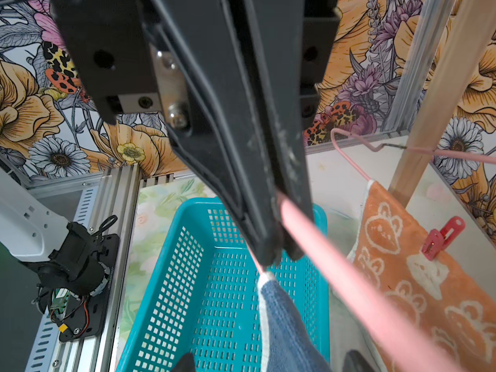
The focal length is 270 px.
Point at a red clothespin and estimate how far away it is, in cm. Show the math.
Pixel: (438, 240)
Edge pixels: (423, 253), (461, 218)
Span in pixels = √((461 - 423)² + (253 - 218)²) = 52 px
True span ≈ 4.8 cm
Depth = focal length · true span / span in pixels = 270 · 4.8 / 52 = 24.9 cm
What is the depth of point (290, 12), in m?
0.067
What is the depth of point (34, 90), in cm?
53.0
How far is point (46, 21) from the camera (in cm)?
45.5
